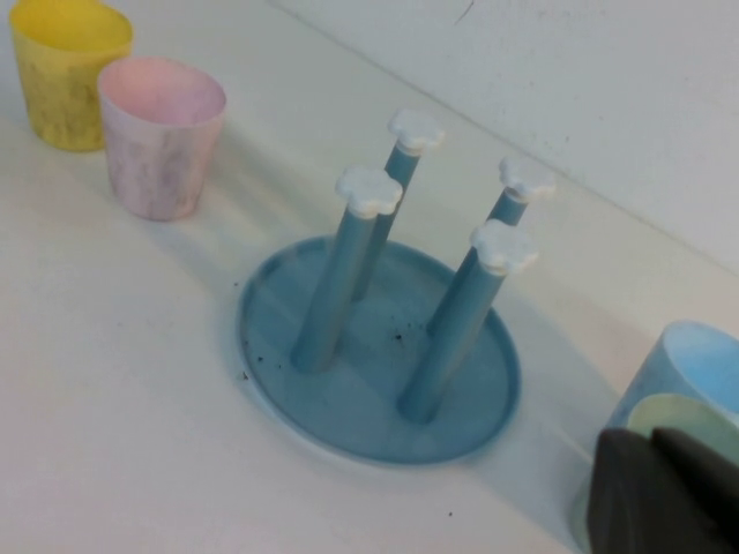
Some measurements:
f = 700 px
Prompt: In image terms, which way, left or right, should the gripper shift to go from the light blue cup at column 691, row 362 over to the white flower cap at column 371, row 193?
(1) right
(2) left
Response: (2)

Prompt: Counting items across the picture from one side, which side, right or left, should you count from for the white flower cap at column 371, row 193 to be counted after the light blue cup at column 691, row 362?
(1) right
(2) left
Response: (1)

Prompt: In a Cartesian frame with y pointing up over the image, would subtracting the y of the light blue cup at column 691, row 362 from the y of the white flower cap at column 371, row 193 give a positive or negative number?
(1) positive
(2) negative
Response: (1)

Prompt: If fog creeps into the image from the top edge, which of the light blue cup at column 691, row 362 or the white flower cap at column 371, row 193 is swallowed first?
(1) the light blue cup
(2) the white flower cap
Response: (2)

